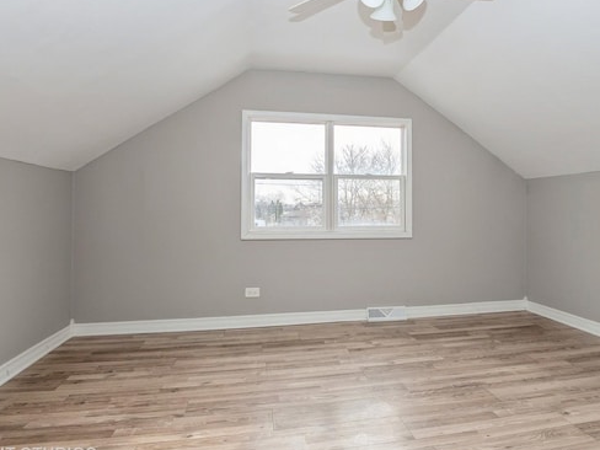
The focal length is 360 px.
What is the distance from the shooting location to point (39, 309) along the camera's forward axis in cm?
305

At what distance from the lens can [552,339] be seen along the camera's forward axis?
326 cm

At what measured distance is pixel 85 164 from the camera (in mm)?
3511

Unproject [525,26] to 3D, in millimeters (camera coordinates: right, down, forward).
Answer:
(1525, -1342, 2352)

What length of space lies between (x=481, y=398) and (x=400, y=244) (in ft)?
6.27

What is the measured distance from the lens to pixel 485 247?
409 centimetres

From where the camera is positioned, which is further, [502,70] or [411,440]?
[502,70]

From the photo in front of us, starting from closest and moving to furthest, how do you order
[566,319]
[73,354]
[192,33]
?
[192,33]
[73,354]
[566,319]

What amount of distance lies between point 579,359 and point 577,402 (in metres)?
0.82

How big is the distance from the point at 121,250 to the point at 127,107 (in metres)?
1.39

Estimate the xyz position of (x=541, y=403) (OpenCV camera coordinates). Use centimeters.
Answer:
(149, 110, 219)

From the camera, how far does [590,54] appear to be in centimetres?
224

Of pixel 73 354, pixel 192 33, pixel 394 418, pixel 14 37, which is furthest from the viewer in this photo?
pixel 73 354

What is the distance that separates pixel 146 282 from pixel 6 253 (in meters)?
1.21

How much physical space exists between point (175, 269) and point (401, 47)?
9.80 feet

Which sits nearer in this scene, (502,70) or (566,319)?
(502,70)

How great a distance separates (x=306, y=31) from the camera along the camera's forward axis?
291 centimetres

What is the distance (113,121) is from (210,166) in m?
0.95

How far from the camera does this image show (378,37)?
9.84 ft

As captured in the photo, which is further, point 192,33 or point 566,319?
point 566,319

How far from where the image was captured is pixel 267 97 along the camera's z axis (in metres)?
3.75

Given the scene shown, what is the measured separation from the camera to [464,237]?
4.05 meters

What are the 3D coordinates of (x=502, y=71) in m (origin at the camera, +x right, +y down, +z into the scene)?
(1.65, -1.25, 2.85)
